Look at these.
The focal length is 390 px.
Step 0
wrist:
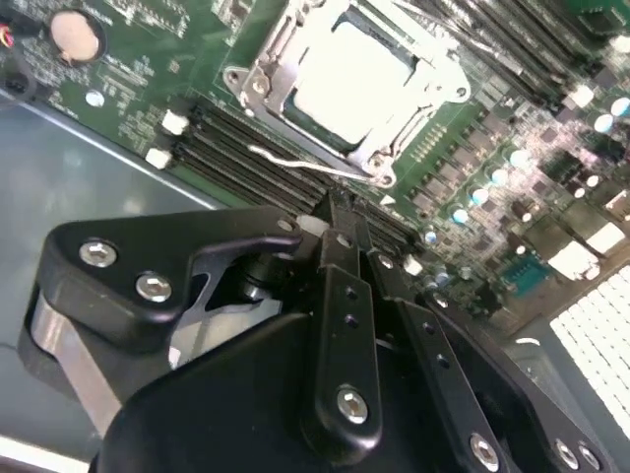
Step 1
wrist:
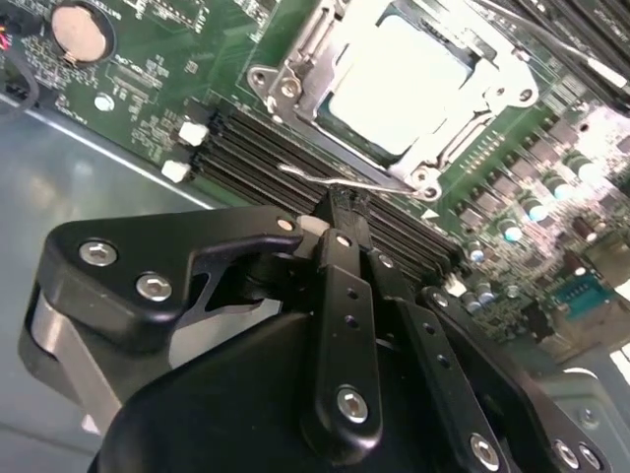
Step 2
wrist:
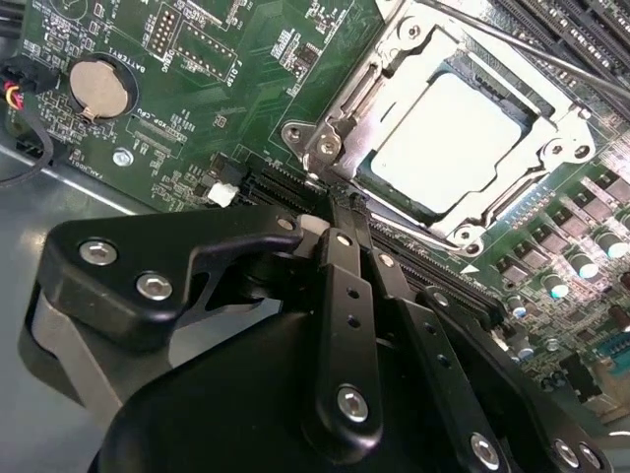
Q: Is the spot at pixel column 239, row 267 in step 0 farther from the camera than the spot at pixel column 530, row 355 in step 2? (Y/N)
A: N
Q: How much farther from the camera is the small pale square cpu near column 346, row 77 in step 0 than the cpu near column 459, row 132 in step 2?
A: 4.0 cm
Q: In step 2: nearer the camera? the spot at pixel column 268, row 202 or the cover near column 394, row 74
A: the cover near column 394, row 74
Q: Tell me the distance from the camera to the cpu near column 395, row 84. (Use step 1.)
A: about 15.1 cm
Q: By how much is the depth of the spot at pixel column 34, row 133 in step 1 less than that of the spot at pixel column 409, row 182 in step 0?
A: 5.2 cm
